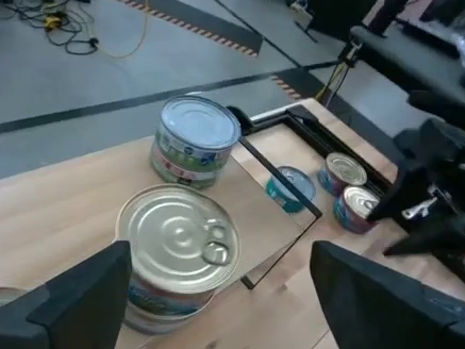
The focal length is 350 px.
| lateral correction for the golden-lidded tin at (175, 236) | left |
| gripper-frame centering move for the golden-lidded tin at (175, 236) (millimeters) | left: 21, then down: 50 |
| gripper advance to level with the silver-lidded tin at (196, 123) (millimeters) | 258 |
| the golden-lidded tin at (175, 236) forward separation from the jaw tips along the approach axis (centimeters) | 11.2 |
